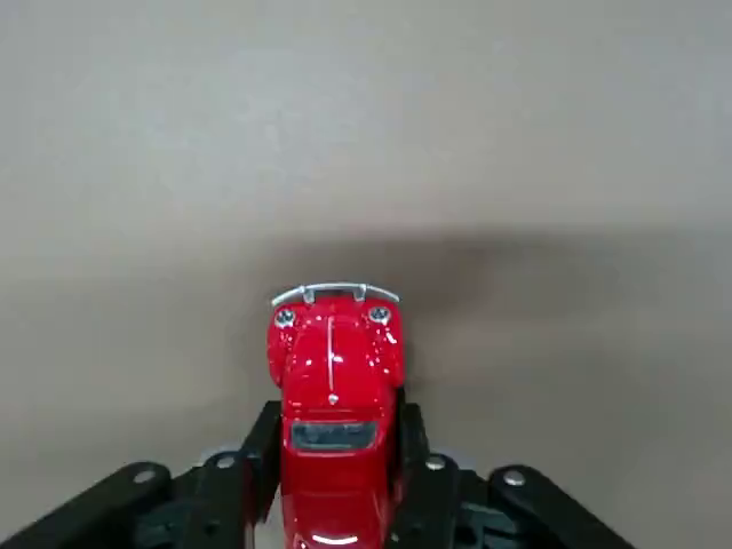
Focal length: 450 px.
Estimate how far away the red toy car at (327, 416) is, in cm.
12.9
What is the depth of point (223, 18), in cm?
15.0
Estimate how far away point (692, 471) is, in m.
0.172
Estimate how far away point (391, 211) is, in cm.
15.9
